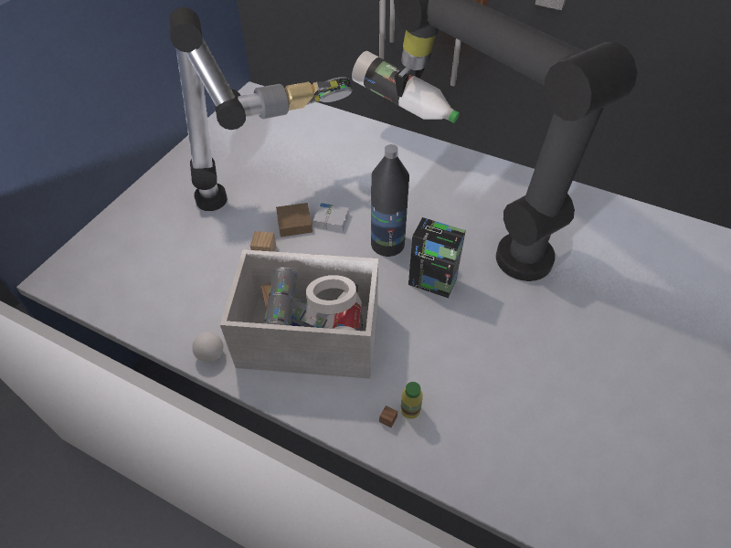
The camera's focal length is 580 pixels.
### quick check: the cube near [263, 241] or the ball near [207, 347] closer to cam?
ball

### What's the camera depth reading for the bottle near [411, 400] in feet?
3.7

### So how far away from us is the box near [331, 217] in this picture in feet?
5.0

